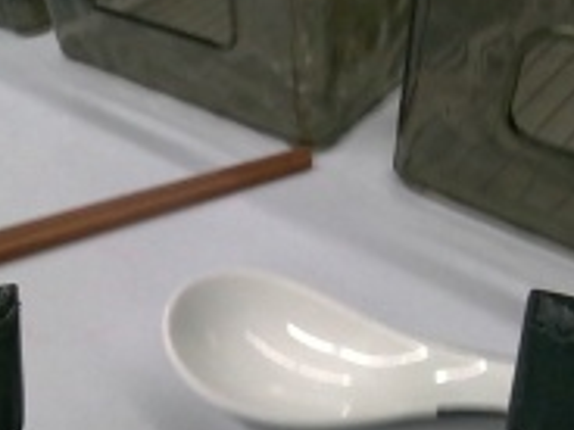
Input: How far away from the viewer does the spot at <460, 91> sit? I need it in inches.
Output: 7.6 inches.
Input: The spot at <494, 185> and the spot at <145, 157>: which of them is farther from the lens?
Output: The spot at <145, 157>.
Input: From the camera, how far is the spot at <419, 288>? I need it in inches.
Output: 7.7 inches.
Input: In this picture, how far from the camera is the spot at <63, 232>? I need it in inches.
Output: 8.4 inches.
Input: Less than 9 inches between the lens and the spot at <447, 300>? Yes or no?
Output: Yes.
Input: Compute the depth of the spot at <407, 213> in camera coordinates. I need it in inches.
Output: 8.6 inches.
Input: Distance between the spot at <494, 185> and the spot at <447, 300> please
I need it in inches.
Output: 1.5 inches.
